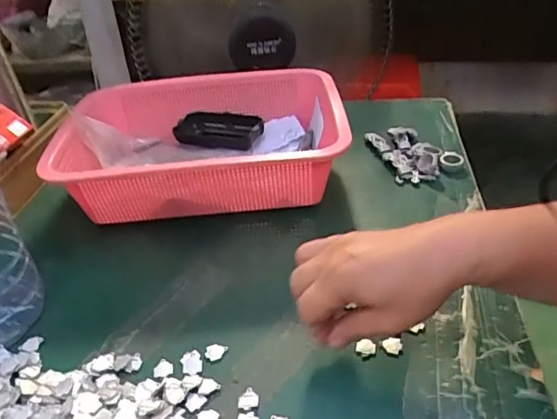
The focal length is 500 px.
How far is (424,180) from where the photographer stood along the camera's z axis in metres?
0.55

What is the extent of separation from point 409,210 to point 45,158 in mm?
367

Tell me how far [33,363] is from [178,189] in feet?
0.63

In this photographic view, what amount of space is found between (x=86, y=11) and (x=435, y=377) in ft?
1.72

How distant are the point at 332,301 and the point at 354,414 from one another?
0.271ft

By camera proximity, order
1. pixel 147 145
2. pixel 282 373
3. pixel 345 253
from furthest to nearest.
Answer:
pixel 147 145 → pixel 282 373 → pixel 345 253

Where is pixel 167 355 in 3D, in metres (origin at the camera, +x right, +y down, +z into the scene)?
(-0.084, 0.111, 0.384)

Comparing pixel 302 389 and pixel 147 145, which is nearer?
pixel 302 389

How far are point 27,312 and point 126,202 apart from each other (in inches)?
5.17

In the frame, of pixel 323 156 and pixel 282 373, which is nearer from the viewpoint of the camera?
pixel 282 373

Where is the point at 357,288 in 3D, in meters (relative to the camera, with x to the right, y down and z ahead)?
(0.048, 0.048, 0.310)

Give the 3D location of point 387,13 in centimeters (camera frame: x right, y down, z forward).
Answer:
(27.2, -48.8, 125.5)

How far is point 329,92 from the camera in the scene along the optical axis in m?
0.54

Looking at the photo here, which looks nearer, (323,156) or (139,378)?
(139,378)

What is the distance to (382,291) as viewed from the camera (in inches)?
12.15

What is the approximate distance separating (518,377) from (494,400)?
2.9 cm

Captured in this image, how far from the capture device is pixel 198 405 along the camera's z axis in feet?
1.14

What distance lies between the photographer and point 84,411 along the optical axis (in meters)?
0.33

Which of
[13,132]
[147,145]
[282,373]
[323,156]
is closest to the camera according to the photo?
[282,373]

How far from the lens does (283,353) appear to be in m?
0.38

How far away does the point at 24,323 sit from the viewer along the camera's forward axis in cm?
42.0

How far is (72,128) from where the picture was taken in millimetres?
531

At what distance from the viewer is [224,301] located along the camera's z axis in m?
0.43
